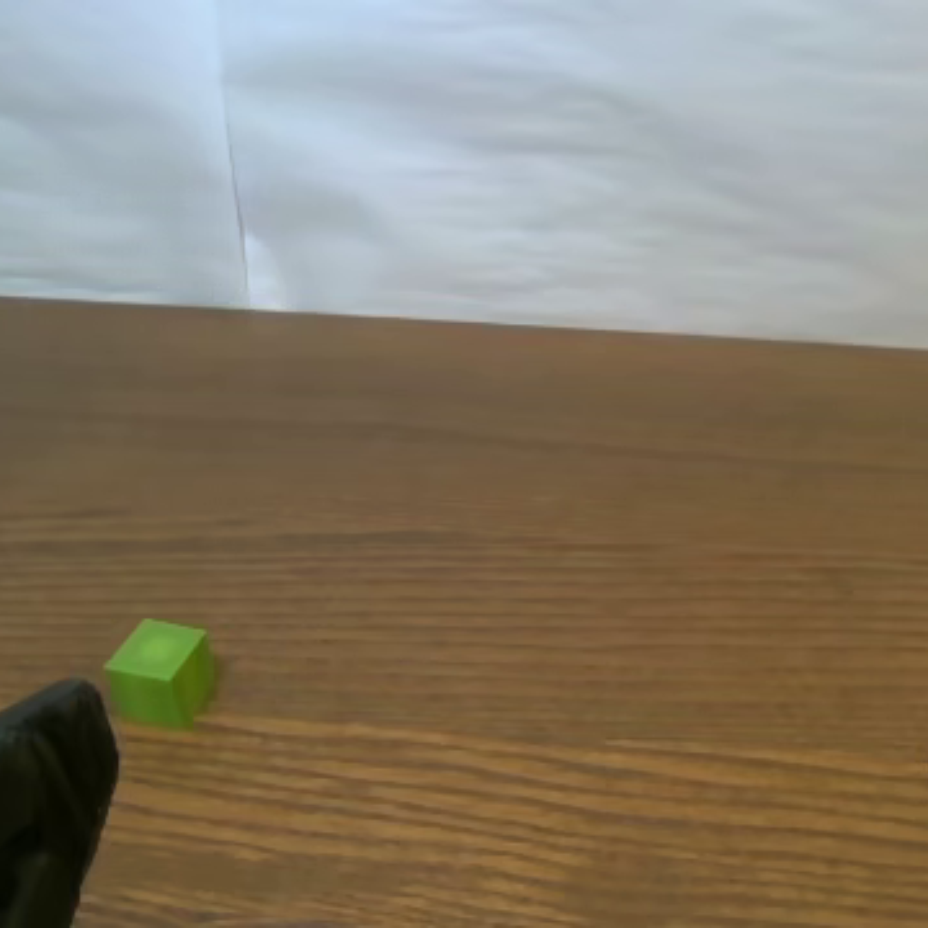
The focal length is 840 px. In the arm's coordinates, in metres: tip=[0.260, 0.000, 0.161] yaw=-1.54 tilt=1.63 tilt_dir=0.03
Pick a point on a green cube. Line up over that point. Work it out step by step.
Green cube: at (158, 674)
Where the gripper would land: below the picture
Offset right in the picture ≈ -0.134 m
Offset up in the picture ≈ 0.138 m
Picture right, in the arm's axes = (cos(yaw), sin(yaw)) = (cos(-1.54), sin(-1.54)) = (0.031, -1.000)
Picture up, in the arm's axes = (-sin(yaw), cos(yaw)) = (1.000, 0.031)
Move = offset right × picture right + offset up × picture up = -0.134 × (0.031, -1.000) + 0.138 × (1.000, 0.031) = (0.134, 0.138) m
Goal = tip + move = (0.260, 0.000) + (0.134, 0.138) = (0.394, 0.138) m
Length of the move = √(0.134² + 0.138²) = 0.192 m
Lined up already (within 0.02 m)? 0.192 ≥ 0.02, so no
